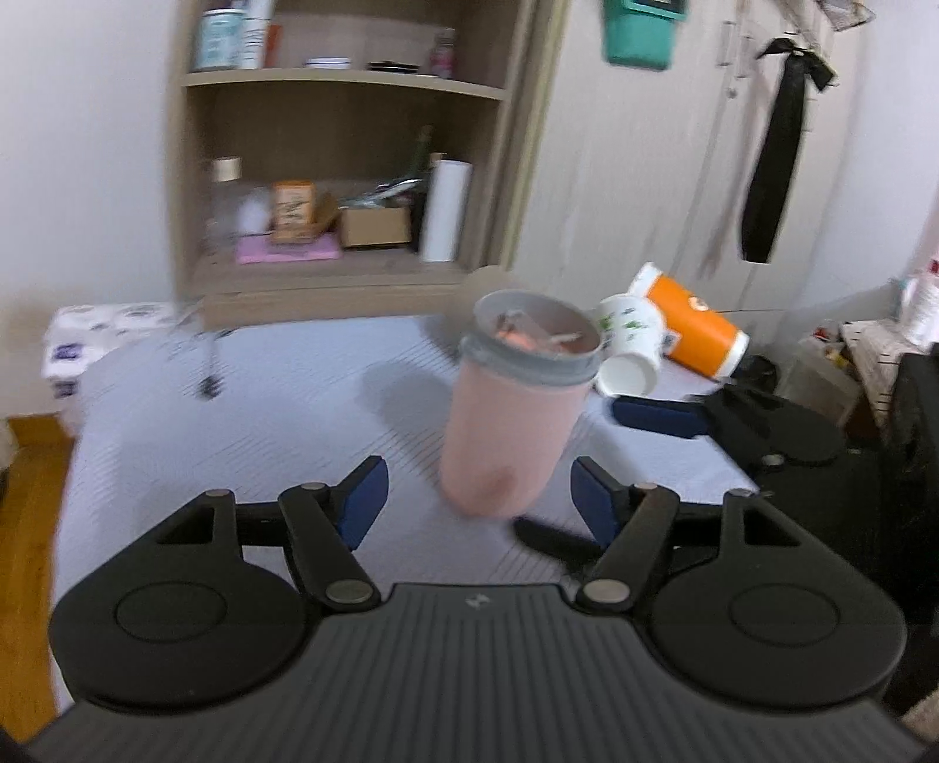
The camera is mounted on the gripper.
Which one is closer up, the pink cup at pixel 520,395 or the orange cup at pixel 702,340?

Should be the pink cup.

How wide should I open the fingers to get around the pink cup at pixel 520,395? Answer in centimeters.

Close to 6 centimeters.

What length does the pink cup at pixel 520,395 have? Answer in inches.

Roughly 5 inches.

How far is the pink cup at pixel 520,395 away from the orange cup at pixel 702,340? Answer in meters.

Roughly 0.31 meters.

